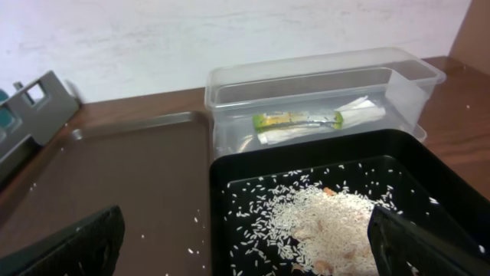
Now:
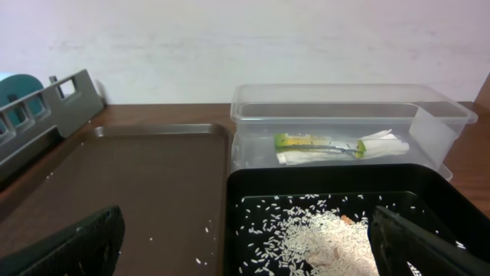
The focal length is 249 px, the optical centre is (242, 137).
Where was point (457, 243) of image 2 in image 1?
[431, 199]
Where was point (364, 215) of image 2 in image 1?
[345, 185]
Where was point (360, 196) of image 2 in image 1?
[341, 166]
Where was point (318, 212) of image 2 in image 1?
[301, 188]
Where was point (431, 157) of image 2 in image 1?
[406, 119]
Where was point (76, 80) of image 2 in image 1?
[43, 83]
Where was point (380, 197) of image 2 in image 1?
[359, 165]
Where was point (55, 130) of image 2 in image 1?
[31, 139]
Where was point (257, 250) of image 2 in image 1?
[246, 232]
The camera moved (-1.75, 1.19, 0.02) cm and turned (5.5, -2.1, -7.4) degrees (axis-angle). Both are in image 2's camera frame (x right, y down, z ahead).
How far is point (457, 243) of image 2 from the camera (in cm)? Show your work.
In image 1: (431, 199)
Lens distortion: small
Corrected for the turn = (431, 199) rotated by (-5.5, 2.1, 7.4) degrees = (441, 254)
Shift in x = 441 - 457 = -16 px
Pixels from centre = 441 - 242 = 199 px
Depth = (focal length × move right - pixels from centre × move ahead) / shift = (249 × (-1.75) - 199 × 0.02) / (-16) = (-435.75 - 3.98) / (-16) = -439.73 / (-16) = 27.5 cm
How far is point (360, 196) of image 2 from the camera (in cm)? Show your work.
In image 1: (341, 166)
Lens distortion: small
Corrected for the turn = (341, 166) rotated by (-5.5, 2.1, 7.4) degrees = (347, 205)
Shift in x = 347 - 360 = -13 px
Pixels from centre = 347 - 242 = 105 px
Depth = (focal length × move right - pixels from centre × move ahead) / shift = (249 × (-1.75) - 105 × 0.02) / (-13) = (-435.75 - 2.1) / (-13) = -437.85 / (-13) = 33.7 cm
